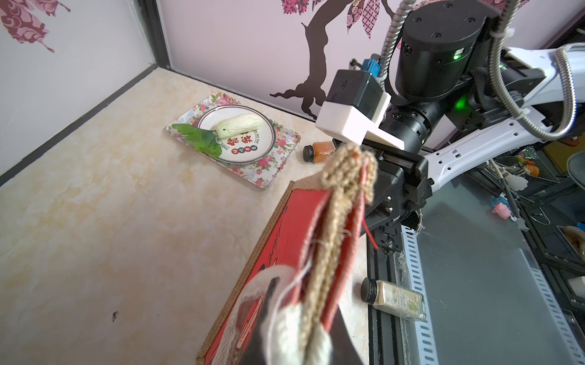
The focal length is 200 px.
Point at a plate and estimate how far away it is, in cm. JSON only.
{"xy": [244, 148], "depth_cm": 53.2}
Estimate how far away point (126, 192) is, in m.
0.407
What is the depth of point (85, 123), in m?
0.472
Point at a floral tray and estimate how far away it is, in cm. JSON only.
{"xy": [260, 171], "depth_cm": 51.0}
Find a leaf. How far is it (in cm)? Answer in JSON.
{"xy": [370, 24], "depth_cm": 53.2}
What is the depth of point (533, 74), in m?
0.218
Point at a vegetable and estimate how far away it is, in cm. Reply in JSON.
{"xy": [202, 138], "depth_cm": 47.5}
